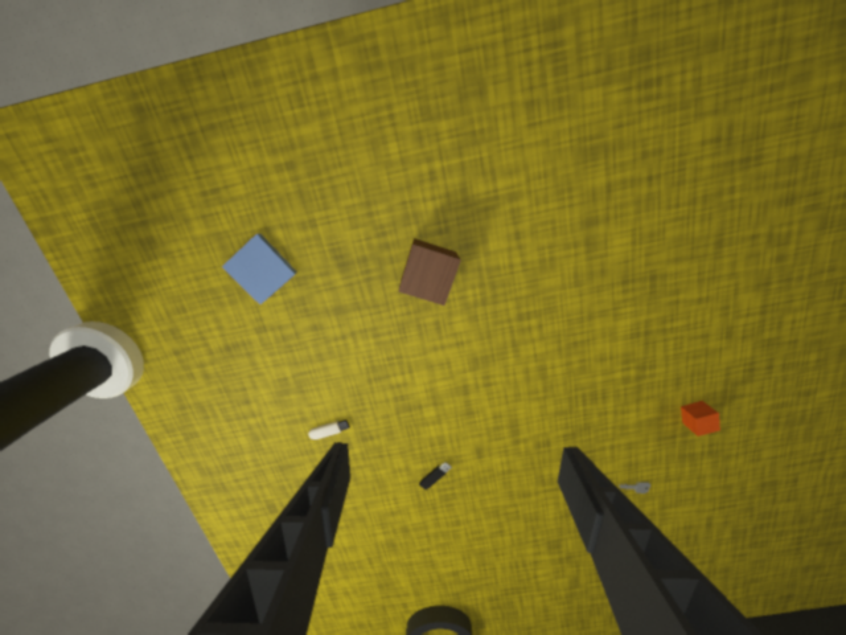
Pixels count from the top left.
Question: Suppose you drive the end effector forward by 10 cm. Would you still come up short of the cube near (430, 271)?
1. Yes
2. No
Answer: 1

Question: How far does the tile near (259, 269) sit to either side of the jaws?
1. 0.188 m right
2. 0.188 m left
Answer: 2

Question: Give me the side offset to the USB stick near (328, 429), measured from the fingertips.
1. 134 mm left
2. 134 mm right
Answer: 1

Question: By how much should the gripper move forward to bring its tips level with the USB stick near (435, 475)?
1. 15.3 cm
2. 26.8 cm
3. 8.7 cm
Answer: 2

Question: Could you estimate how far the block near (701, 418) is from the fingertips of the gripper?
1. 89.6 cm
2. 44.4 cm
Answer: 2

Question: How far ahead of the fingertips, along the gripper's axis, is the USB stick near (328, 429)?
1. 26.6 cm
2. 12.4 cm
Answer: 1

